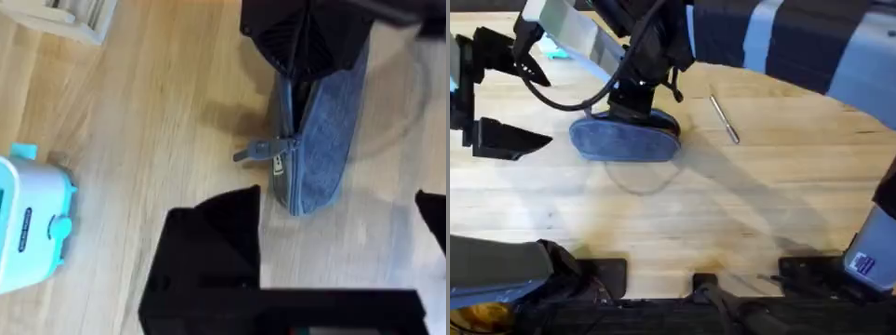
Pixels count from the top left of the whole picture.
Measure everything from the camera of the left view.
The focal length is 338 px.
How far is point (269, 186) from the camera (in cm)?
38.2
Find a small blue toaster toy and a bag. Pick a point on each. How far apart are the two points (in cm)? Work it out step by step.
Small blue toaster toy: at (14, 223), depth: about 31.5 cm
Bag: at (325, 139), depth: about 31.3 cm
Gap in the image plane: about 30.0 cm
Depth gap = 31.5 - 31.3 = 0.2 cm
Total distance = sqrt(gap in the image plane^2 + depth gap^2) = sqrt(30.0^2 + 0.2^2) = 30.0 cm
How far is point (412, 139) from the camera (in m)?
0.372
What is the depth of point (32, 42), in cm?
43.8
